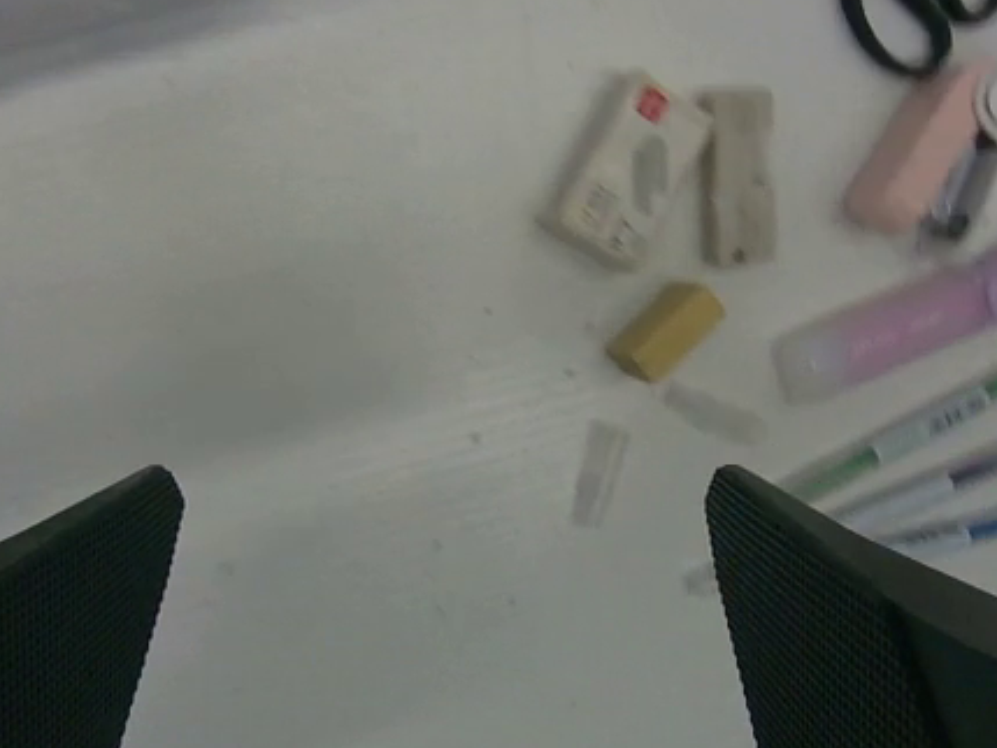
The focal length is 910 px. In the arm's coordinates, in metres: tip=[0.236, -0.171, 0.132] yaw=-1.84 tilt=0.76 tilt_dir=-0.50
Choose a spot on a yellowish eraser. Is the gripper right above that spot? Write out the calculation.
Yellowish eraser: at (684, 312)
Where the gripper would land: (357, 412)
Offset right in the image ~ 0.096 m
Offset up in the image ~ 0.031 m
Image right, in the arm's axes = (cos(yaw), sin(yaw)) = (cos(-1.84), sin(-1.84)) = (-0.266, -0.964)
Image up, in the arm's axes = (-sin(yaw), cos(yaw)) = (0.964, -0.266)
Move = offset right * image right + offset up * image up = 0.096 * (-0.266, -0.964) + 0.031 * (0.964, -0.266) = (0.004, -0.101) m
New position = tip + move = (0.236, -0.171) + (0.004, -0.101) = (0.240, -0.272) m
Length of the move = sqrt(0.004**2 + (-0.101)**2) = 0.101 m
Lined up (within 0.02 m)? 0.101 >= 0.02, so no
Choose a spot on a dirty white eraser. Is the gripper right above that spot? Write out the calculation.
Dirty white eraser: at (612, 207)
Where the gripper would land: (357, 412)
Offset right in the image ~ 0.074 m
Offset up in the image ~ 0.062 m
Image right, in the arm's axes = (cos(yaw), sin(yaw)) = (cos(-1.84), sin(-1.84)) = (-0.266, -0.964)
Image up, in the arm's axes = (-sin(yaw), cos(yaw)) = (0.964, -0.266)
Move = offset right * image right + offset up * image up = 0.074 * (-0.266, -0.964) + 0.062 * (0.964, -0.266) = (0.040, -0.088) m
New position = tip + move = (0.236, -0.171) + (0.040, -0.088) = (0.276, -0.259) m
Length of the move = sqrt(0.040**2 + (-0.088)**2) = 0.097 m
Lined up (within 0.02 m)? 0.097 >= 0.02, so no
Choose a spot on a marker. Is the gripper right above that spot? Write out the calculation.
Marker: at (963, 405)
Where the gripper would land: (357, 412)
Offset right in the image ~ 0.218 m
Offset up in the image ~ -0.003 m
Image right, in the arm's axes = (cos(yaw), sin(yaw)) = (cos(-1.84), sin(-1.84)) = (-0.266, -0.964)
Image up, in the arm's axes = (-sin(yaw), cos(yaw)) = (0.964, -0.266)
Move = offset right * image right + offset up * image up = 0.218 * (-0.266, -0.964) + (-0.003) * (0.964, -0.266) = (-0.061, -0.209) m
New position = tip + move = (0.236, -0.171) + (-0.061, -0.209) = (0.175, -0.380) m
Length of the move = sqrt((-0.061)**2 + (-0.209)**2) = 0.218 m
Lined up (within 0.02 m)? 0.218 >= 0.02, so no
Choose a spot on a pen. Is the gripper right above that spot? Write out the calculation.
Pen: at (933, 540)
Where the gripper would land: (357, 412)
Offset right in the image ~ 0.208 m
Offset up in the image ~ -0.054 m
Image right, in the arm's axes = (cos(yaw), sin(yaw)) = (cos(-1.84), sin(-1.84)) = (-0.266, -0.964)
Image up, in the arm's axes = (-sin(yaw), cos(yaw)) = (0.964, -0.266)
Move = offset right * image right + offset up * image up = 0.208 * (-0.266, -0.964) + (-0.054) * (0.964, -0.266) = (-0.107, -0.186) m
New position = tip + move = (0.236, -0.171) + (-0.107, -0.186) = (0.129, -0.357) m
Length of the move = sqrt((-0.107)**2 + (-0.186)**2) = 0.215 m
Lined up (within 0.02 m)? 0.215 >= 0.02, so no
